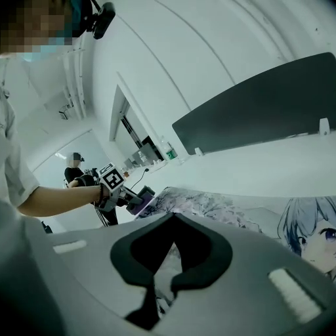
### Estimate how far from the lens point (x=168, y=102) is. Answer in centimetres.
63.5 centimetres.

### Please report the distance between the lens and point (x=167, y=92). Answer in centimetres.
58.1 centimetres.

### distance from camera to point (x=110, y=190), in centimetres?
30.1 centimetres.

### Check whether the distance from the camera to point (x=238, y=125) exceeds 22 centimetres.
Yes.

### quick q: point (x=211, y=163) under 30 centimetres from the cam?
No.

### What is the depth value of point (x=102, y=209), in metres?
0.308 metres.

